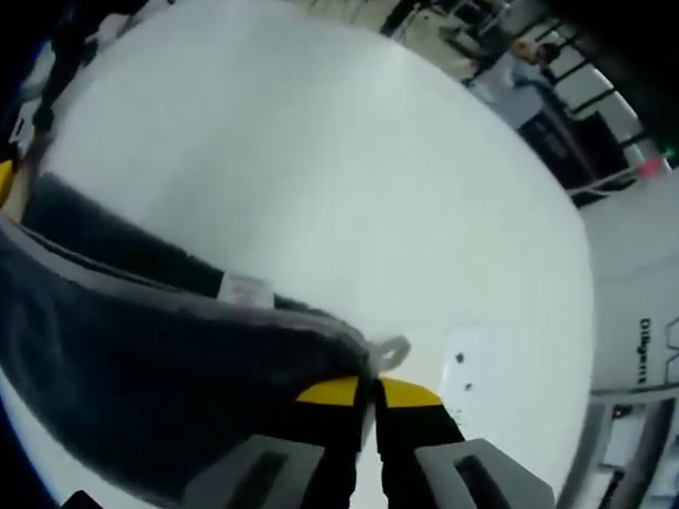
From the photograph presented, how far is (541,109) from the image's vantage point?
1.120 m

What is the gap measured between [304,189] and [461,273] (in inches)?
6.53

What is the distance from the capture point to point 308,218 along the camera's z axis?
0.184 meters

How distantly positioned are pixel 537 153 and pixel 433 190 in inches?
82.57

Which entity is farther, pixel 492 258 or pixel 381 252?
pixel 492 258

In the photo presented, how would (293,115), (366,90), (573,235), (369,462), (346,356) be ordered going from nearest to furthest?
(346,356) → (369,462) → (293,115) → (366,90) → (573,235)

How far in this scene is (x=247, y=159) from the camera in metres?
0.179

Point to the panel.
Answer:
(668,312)

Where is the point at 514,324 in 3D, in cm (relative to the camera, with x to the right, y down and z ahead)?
(21.1, 8.5, 24.3)

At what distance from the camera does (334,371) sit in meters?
0.120

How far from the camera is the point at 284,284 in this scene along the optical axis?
166 millimetres

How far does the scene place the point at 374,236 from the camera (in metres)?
0.201

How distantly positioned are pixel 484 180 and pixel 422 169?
0.119m

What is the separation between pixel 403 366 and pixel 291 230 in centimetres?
13.4

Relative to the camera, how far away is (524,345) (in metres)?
0.243

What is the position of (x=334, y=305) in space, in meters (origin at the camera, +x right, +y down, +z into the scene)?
(-0.004, 0.036, 0.174)

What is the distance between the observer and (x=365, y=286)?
0.187 m

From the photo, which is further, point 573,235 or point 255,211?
point 573,235
